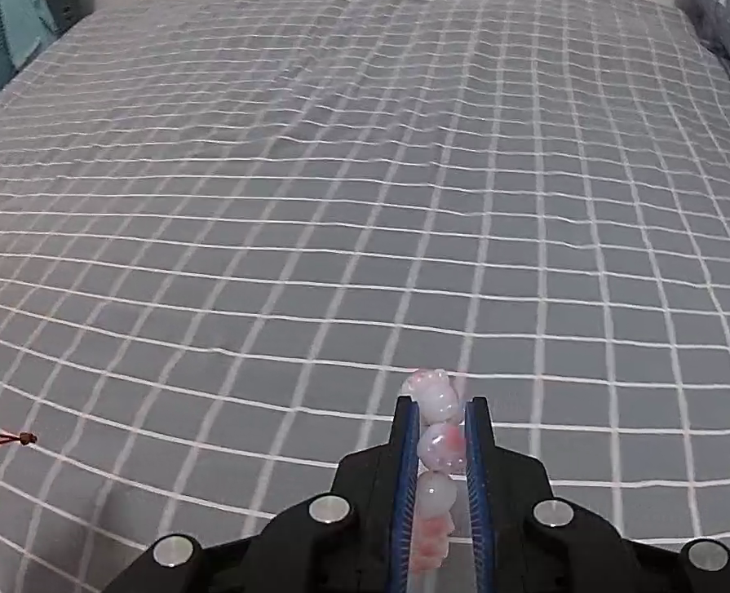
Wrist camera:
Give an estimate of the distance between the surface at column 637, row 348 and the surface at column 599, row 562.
11.9 inches

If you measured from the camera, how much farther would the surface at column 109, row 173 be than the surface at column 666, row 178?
3.5 inches

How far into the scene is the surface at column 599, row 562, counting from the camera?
2.2 inches

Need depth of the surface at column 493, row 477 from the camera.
3.2 inches

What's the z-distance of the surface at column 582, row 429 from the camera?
10.8 inches

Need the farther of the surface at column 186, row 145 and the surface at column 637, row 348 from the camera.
the surface at column 186, row 145

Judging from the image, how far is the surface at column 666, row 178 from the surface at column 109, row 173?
25.7 inches

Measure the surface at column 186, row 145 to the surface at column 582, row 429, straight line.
21.2 inches

